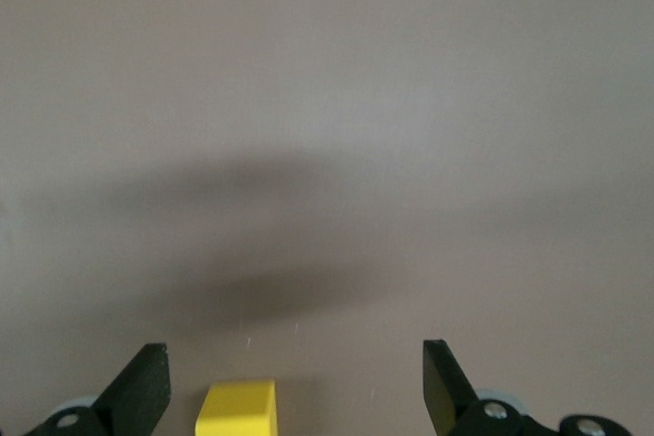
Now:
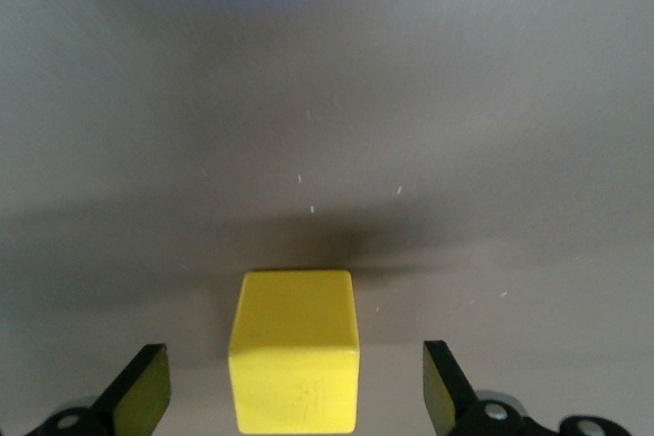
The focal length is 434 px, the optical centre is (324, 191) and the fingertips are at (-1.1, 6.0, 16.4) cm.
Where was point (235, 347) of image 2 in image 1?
[200, 420]
